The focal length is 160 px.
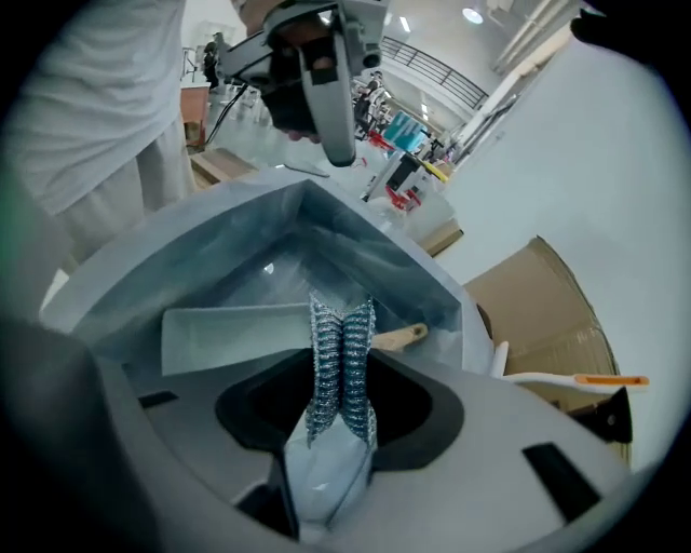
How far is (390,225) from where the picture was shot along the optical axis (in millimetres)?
270

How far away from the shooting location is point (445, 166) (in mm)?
1792

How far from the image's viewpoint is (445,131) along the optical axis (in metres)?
3.28

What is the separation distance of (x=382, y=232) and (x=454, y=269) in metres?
0.53

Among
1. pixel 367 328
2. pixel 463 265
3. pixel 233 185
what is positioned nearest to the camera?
pixel 367 328

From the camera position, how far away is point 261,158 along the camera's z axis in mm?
1165

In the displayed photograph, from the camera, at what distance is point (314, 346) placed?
0.09 meters

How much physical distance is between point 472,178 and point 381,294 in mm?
1348

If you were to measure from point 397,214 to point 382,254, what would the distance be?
54.0cm

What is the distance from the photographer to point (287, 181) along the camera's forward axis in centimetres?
20.9

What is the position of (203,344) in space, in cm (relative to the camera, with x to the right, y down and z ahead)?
(-17.6, 9.3, 15.3)

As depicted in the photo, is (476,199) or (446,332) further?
(476,199)

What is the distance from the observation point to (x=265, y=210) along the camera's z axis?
19.9cm

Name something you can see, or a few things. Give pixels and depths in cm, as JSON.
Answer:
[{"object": "scrubber", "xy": [340, 368], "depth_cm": 9.5}, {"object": "pan", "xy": [228, 336], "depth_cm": 17.4}]

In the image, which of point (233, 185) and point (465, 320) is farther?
point (465, 320)

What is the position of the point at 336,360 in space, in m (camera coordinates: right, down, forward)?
(-0.006, 0.057, 0.094)

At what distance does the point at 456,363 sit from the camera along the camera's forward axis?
18.2 cm

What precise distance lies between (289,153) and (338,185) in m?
1.50
